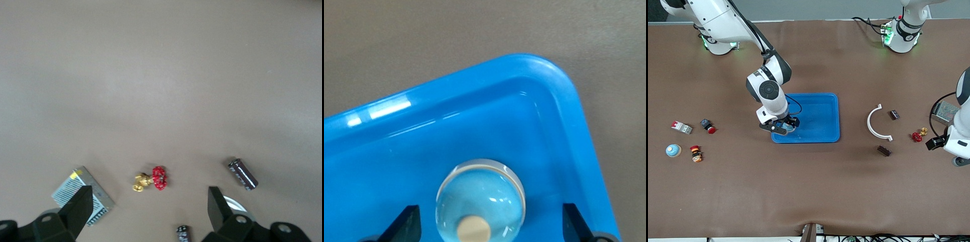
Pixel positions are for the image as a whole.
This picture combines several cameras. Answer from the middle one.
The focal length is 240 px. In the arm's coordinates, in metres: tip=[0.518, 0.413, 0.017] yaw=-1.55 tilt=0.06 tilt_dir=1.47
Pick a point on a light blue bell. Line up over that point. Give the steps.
Light blue bell: at (480, 207)
Spot straight below the gripper: (491, 208)
Offset right in the image ≈ -0.005 m
Offset up in the image ≈ 0.009 m
Image right, in the arm's axes = (cos(yaw), sin(yaw)) = (cos(-1.55), sin(-1.55)) = (0.021, -1.000)
Image up, in the arm's axes = (-sin(yaw), cos(yaw)) = (1.000, 0.021)
Move = offset right × image right + offset up × image up = -0.005 × (0.021, -1.000) + 0.009 × (1.000, 0.021) = (0.009, 0.005) m
Goal = tip + move = (0.518, 0.413) + (0.009, 0.005) = (0.527, 0.418) m
Length of the move = √(0.009² + 0.005²) = 0.010 m
Lined up already (within 0.02 m)? 0.010 < 0.02, so yes
